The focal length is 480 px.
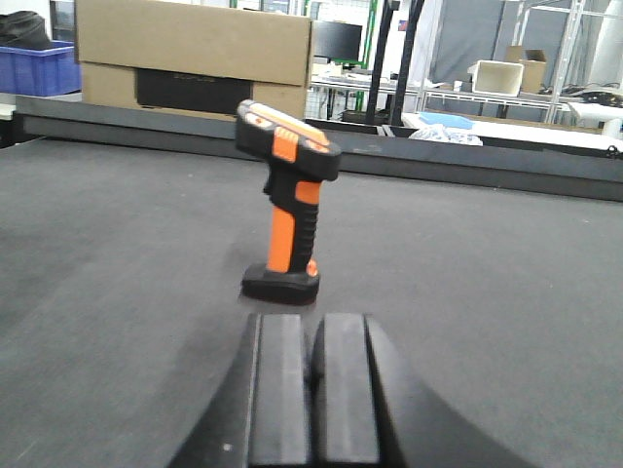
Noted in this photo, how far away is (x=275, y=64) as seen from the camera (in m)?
1.009

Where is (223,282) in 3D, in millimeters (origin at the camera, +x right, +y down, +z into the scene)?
(-92, 63, 504)

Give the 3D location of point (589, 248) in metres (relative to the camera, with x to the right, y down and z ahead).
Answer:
(0.397, 0.037, 0.700)

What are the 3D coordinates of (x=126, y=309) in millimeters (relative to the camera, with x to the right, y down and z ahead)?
(-167, 79, 437)

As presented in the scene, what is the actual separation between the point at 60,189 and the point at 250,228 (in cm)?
31.6

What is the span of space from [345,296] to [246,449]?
434mm

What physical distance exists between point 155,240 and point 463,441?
1.838 ft

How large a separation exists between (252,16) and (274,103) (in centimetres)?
17.7

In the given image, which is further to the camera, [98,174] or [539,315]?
[98,174]

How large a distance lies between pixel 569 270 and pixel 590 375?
0.240 m

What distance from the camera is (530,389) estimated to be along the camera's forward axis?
1.259 feet

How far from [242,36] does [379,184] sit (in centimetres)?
41.1

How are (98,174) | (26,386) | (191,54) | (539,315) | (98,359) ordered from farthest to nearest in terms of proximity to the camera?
(191,54) → (98,174) → (539,315) → (98,359) → (26,386)

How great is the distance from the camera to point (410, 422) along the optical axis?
7.7cm

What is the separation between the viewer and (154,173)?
2.862ft

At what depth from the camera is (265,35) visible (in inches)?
38.90

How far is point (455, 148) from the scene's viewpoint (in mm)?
989

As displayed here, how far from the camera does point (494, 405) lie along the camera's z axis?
0.363 m

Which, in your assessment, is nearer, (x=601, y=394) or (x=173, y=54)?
(x=601, y=394)

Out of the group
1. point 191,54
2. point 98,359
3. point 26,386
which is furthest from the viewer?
point 191,54

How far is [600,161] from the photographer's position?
3.155 ft

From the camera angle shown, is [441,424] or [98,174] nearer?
[441,424]

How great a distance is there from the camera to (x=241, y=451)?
0.072 m
